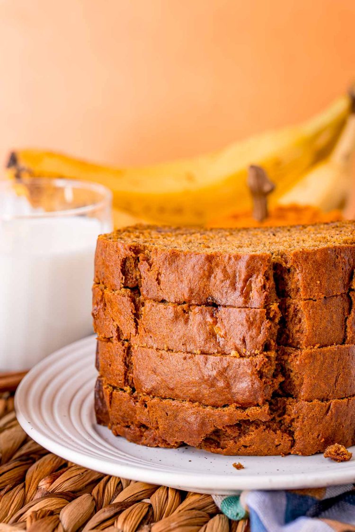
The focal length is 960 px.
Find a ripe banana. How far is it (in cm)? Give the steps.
Position in the image: (202, 173)
Edge pixels: (11, 175), (330, 152)
Size in pixels = √((330 − 11)² + (175 − 152)²) = 320 px
Real size ≈ 17.5 cm
Depth = focal length × real size / size in pixels = 960 × 17.5 / 320 = 52.5 cm
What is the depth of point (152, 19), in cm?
56.7
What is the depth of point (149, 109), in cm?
58.6
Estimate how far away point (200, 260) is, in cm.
31.5
